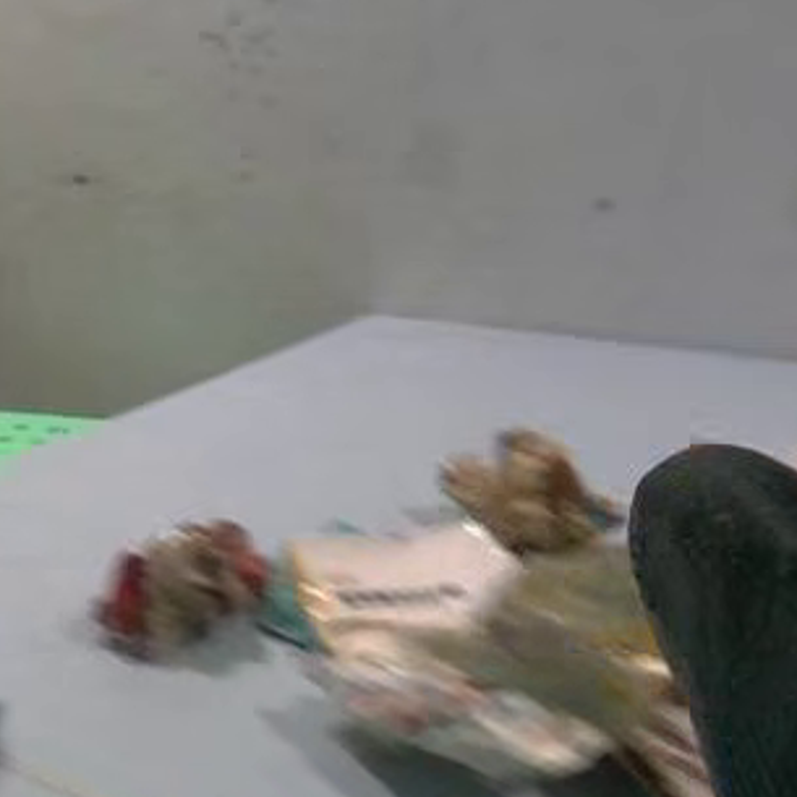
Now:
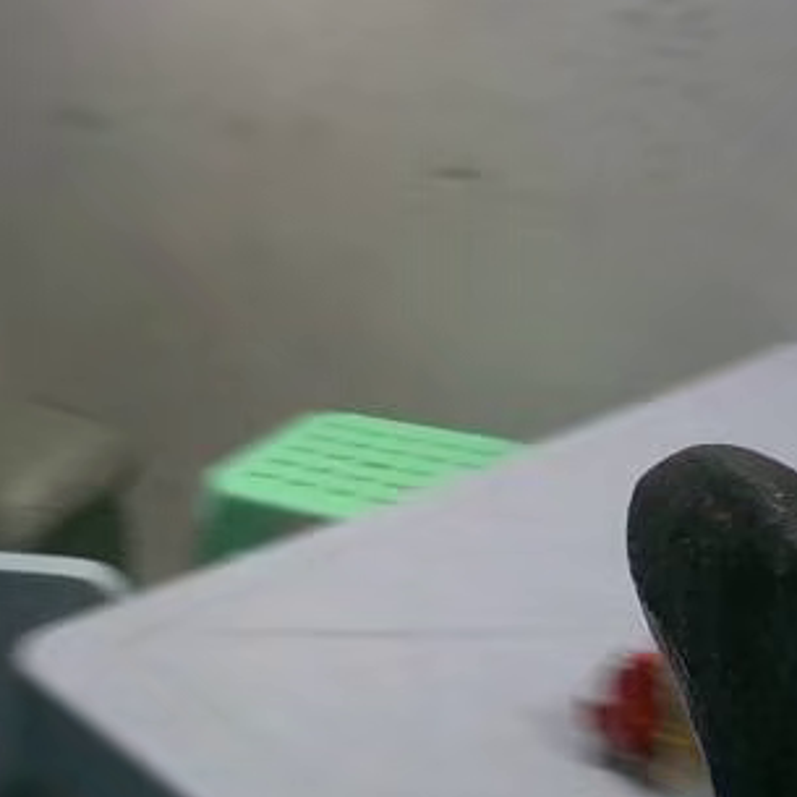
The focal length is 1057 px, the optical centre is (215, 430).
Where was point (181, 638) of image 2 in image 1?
out of view
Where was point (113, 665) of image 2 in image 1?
out of view
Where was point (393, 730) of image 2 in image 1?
out of view
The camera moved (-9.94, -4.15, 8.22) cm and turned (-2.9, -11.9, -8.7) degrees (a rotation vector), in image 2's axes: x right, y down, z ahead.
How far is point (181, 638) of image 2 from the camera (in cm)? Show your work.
Match in image 1: out of view, so can't triangulate
Depth: about 40.5 cm
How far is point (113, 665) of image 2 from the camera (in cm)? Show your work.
Match in image 1: out of view, so can't triangulate
Depth: about 38.6 cm
